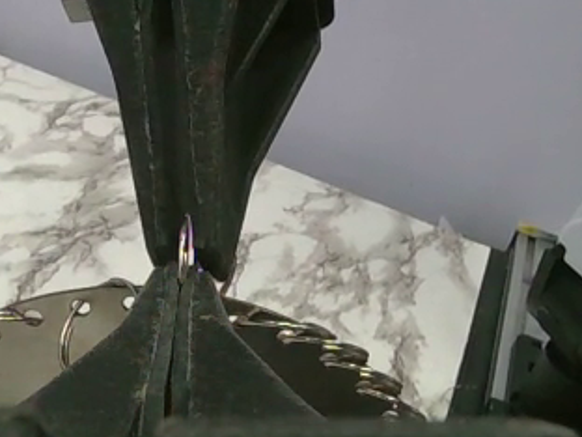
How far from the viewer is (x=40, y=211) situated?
0.626 m

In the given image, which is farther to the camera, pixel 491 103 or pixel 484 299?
pixel 491 103

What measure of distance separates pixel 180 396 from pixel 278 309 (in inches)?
20.31

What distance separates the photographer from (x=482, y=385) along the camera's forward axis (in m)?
0.589

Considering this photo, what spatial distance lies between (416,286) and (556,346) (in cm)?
18.3

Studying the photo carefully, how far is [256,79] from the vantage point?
0.173 metres

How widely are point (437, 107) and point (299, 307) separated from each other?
304mm

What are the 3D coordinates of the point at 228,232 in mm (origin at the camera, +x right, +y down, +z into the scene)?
(-13, 3, 152)

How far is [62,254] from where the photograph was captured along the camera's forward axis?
1.912 ft

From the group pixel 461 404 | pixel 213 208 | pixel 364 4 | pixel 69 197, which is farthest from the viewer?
pixel 364 4

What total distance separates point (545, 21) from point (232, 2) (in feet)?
2.142

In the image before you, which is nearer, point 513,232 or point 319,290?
point 319,290

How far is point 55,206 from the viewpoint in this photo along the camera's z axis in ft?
2.091

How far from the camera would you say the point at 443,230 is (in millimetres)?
786

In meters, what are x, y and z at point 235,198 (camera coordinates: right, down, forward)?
(-0.012, -0.004, 0.156)

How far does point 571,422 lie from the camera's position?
20.46 inches

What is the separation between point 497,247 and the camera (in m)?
0.840
